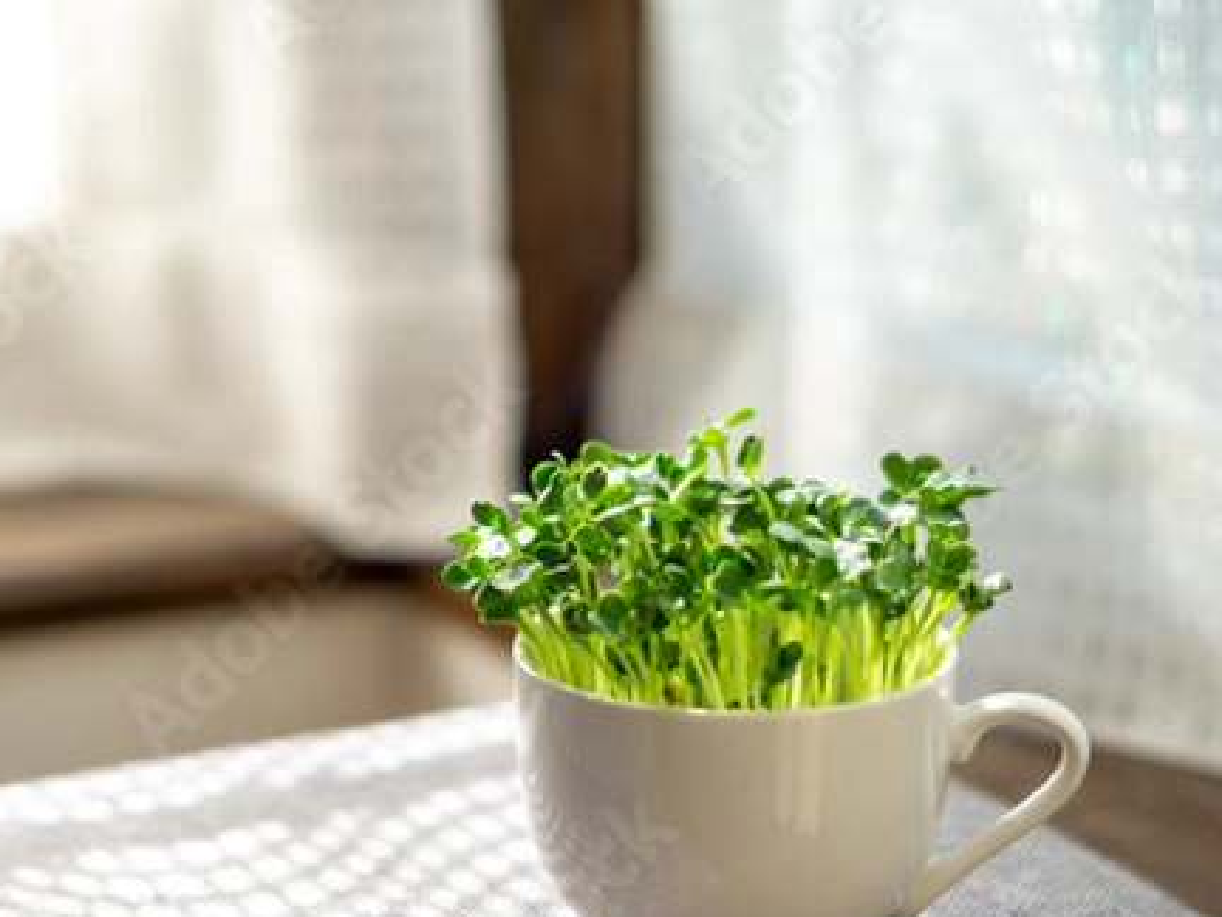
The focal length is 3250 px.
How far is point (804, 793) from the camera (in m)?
0.631
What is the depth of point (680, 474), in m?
0.656
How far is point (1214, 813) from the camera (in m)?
0.889
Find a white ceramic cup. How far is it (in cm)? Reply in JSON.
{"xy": [759, 816], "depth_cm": 63.1}
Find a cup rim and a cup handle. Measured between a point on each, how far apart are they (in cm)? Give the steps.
Cup rim: at (736, 711), depth ≈ 62.8 cm
Cup handle: at (1025, 808), depth ≈ 66.9 cm
Gap across the image ≈ 6.8 cm
Depth gap = 66.9 - 62.8 = 4.1 cm
Distance = sqrt(gap across the image^2 + depth gap^2) = sqrt(6.8^2 + 4.1^2) = 7.9 cm
